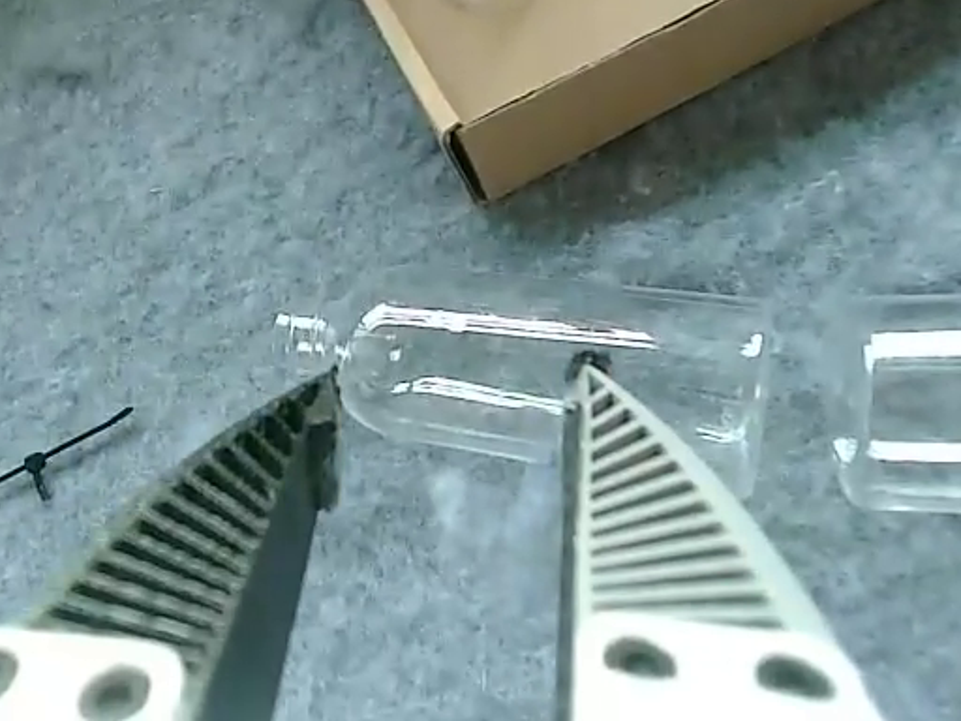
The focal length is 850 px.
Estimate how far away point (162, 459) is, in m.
0.239
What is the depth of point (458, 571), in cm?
20.3
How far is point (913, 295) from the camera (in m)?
0.190
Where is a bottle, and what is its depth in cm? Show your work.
Location: (449, 359)
Edges: (278, 332), (765, 399)
Apparent span = √((765 − 278)² + (399 − 332)²) = 492 px
Real span ≈ 12.4 cm
Depth = focal length × real span ÷ apparent span = 850 × 12.4 ÷ 492 = 21.4 cm
